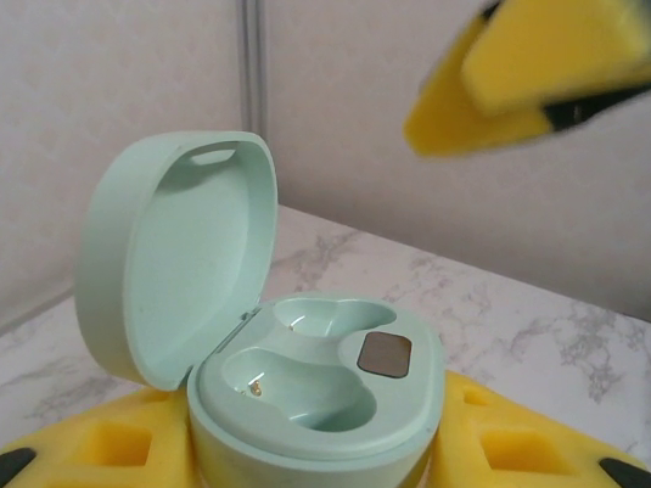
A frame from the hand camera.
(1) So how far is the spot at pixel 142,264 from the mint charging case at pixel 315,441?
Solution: Somewhere around 38 millimetres.
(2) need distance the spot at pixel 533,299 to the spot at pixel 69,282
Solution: Best guess: 636 millimetres.
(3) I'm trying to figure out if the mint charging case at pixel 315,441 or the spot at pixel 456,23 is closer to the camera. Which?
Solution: The mint charging case at pixel 315,441 is closer to the camera.
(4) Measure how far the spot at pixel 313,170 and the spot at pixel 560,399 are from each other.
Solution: My estimate is 549 millimetres.
